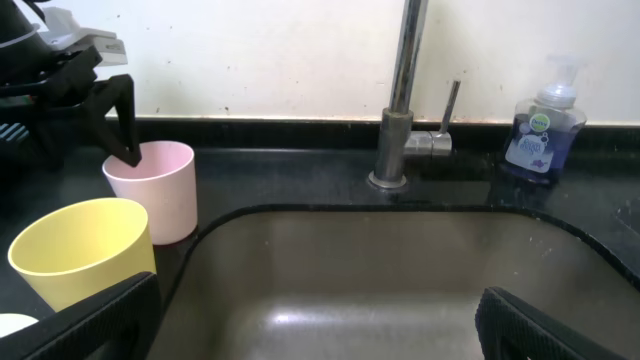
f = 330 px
For the thin lever handle at (x=456, y=85) and the yellow cup at (x=83, y=249), which is closer to the gripper's fingertips? -> the yellow cup
Judging by the photo, are the gripper fingertips left of the tap at (x=401, y=141) or right of it? -> left
The tap at (x=401, y=141) stays put; to reach it, must the yellow cup at (x=83, y=249) move farther from the camera or closer to it? -> farther
